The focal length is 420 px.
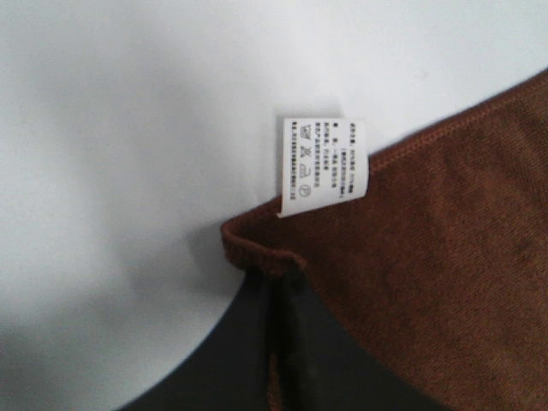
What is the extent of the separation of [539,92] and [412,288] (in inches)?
3.63

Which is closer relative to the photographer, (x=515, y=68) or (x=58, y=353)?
(x=58, y=353)

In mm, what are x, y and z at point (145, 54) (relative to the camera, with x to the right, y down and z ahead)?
(-38, -40, 128)

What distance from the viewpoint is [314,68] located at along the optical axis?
0.143 metres

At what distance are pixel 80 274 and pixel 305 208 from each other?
7.0 centimetres

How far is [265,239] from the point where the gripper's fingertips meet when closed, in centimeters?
2.1

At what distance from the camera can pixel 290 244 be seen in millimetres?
137

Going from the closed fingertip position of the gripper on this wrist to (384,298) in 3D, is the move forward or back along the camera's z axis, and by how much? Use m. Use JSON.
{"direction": "forward", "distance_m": 0.023}

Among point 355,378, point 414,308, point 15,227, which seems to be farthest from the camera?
point 414,308

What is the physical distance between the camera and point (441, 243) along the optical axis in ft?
0.495

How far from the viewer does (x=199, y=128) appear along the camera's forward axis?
0.132 meters

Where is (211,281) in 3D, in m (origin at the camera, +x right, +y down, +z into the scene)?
(-0.019, 0.029, 0.132)

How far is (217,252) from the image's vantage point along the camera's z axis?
132 millimetres

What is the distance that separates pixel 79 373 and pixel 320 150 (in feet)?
0.319

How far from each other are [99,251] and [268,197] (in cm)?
5.3

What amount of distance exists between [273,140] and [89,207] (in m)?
0.059

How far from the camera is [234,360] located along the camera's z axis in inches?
2.87

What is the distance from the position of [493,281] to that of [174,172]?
120 millimetres

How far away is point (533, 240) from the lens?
6.32 inches

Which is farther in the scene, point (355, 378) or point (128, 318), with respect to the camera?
point (128, 318)

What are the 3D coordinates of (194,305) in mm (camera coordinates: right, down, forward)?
(-24, 36, 130)

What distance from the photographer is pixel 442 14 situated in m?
0.157

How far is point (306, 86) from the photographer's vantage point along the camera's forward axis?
0.142 m

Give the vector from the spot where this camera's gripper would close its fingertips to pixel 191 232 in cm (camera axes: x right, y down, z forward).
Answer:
(-2.5, -1.8, 1.0)

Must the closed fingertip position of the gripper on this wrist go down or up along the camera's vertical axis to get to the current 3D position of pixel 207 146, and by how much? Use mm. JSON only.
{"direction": "up", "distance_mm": 44}

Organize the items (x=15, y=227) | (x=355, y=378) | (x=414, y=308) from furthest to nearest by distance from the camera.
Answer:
(x=414, y=308), (x=15, y=227), (x=355, y=378)

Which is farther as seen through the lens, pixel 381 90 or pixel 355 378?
pixel 381 90
